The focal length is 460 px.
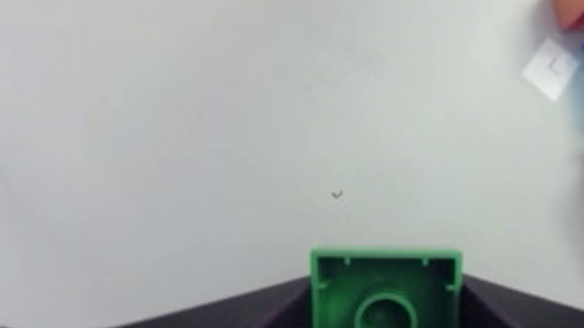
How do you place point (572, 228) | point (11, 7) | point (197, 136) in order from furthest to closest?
point (11, 7), point (197, 136), point (572, 228)

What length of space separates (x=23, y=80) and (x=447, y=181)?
18.0 cm

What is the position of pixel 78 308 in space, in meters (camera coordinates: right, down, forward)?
(-0.087, 0.056, 0.165)

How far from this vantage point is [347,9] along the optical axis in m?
0.15

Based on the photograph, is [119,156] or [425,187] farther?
[119,156]

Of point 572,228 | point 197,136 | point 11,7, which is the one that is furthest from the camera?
point 11,7

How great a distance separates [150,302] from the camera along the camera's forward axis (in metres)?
0.16

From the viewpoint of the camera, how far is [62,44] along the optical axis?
0.18m

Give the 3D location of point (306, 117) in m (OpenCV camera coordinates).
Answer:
(0.005, -0.015, 0.152)

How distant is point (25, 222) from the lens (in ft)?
0.57

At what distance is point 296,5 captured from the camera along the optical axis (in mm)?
157

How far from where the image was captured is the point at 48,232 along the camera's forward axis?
0.17m

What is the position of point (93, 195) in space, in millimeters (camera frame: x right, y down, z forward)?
(-77, 12, 167)

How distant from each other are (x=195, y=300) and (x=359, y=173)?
0.236 ft

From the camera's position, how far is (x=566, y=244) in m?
0.13

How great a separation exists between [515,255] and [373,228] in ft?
0.15

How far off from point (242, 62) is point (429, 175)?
2.92 inches

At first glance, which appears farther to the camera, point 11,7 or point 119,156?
point 11,7

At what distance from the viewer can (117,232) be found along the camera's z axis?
164 mm

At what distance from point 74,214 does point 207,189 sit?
0.06 meters

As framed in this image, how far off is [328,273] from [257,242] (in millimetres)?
59

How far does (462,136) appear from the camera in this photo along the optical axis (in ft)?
0.47
